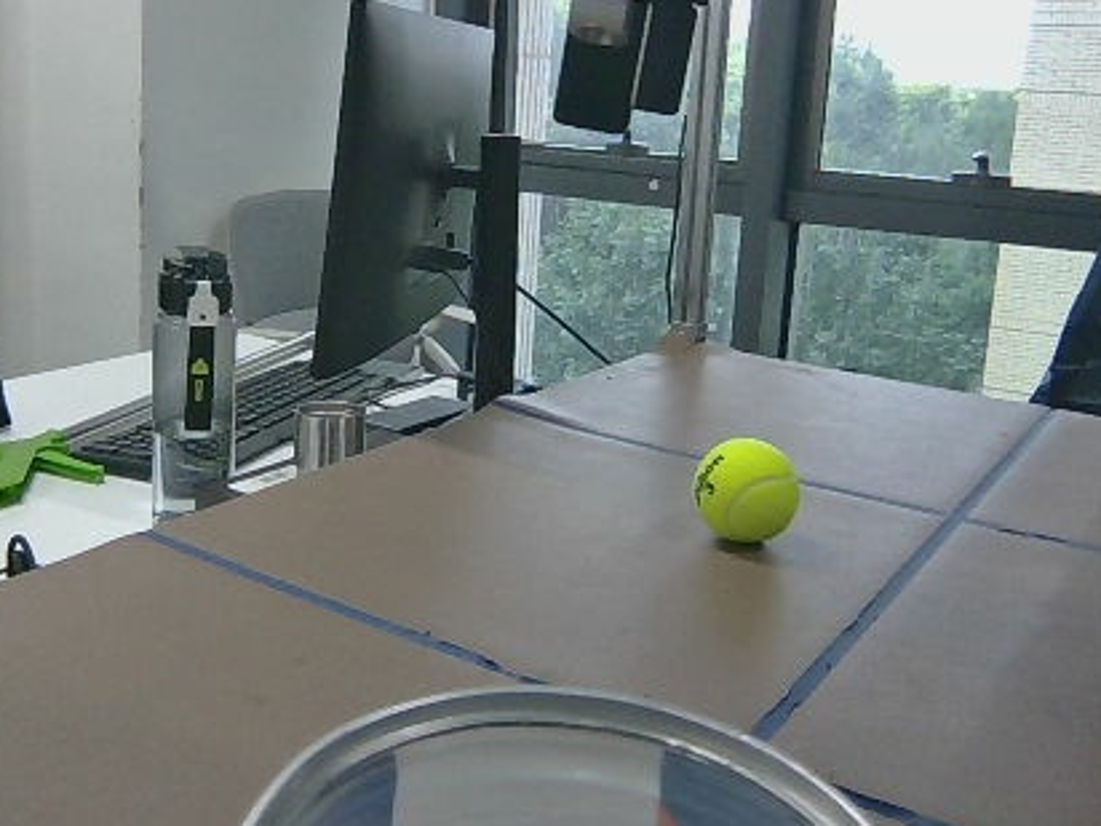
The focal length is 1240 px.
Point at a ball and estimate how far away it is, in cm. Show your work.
Pixel: (744, 482)
Edge pixels: (693, 490), (797, 490)
Apparent size = 797 - 693 = 104 px
Actual size ≈ 6.5 cm
Depth = focal length * actual size / apparent size = 1240 * 6.5 / 104 = 77.5 cm
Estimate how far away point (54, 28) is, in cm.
242.8
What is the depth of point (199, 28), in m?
2.446
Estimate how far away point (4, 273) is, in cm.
261.7
